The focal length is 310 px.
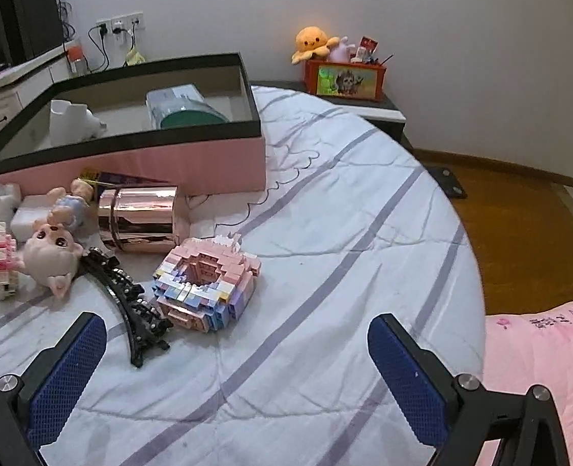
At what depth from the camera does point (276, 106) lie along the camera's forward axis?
0.36 meters

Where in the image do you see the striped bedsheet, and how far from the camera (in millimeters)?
(292, 387), 137 millimeters

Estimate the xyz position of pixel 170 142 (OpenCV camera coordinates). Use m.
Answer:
(-0.080, -0.064, 0.203)

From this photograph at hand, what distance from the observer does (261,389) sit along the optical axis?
13.5 centimetres

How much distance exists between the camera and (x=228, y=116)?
0.34 meters

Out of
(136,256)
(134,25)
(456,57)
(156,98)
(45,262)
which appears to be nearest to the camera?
(45,262)

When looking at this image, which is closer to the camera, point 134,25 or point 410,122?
point 134,25

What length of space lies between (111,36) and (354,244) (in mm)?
1536

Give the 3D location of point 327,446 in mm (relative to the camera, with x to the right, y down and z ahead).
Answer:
(22, 95, 116)

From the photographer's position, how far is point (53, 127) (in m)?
0.25

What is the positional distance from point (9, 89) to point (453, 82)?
2.03 m

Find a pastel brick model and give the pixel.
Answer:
(208, 286)

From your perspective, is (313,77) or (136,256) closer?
(136,256)

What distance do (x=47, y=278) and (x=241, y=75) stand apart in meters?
0.31

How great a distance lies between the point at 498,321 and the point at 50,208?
0.54 metres

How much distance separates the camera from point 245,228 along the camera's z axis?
0.21 metres

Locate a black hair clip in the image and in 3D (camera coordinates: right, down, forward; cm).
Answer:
(134, 311), at (-8.1, 4.4, 15.3)

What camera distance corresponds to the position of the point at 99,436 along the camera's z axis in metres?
0.10

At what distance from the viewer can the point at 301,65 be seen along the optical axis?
131.2cm

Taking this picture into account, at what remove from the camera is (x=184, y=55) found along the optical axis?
1.23m
